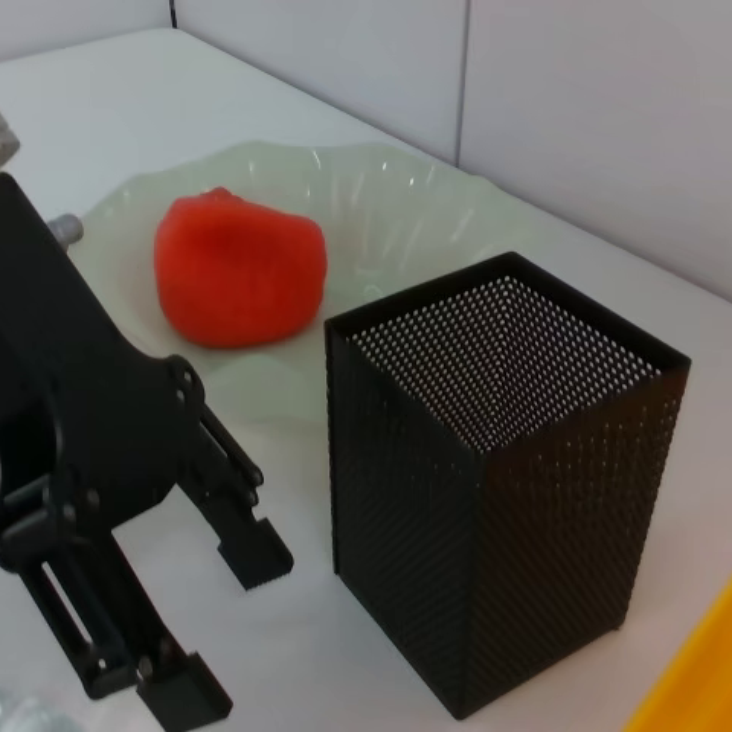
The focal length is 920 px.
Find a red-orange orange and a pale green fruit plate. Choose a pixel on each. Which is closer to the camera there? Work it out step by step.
Red-orange orange: at (237, 269), depth ≈ 42.5 cm
Pale green fruit plate: at (412, 208), depth ≈ 49.0 cm
Depths: 42.5 < 49.0
Answer: red-orange orange
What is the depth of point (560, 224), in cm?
53.5
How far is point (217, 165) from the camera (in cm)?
50.0
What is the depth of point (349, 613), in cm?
32.1
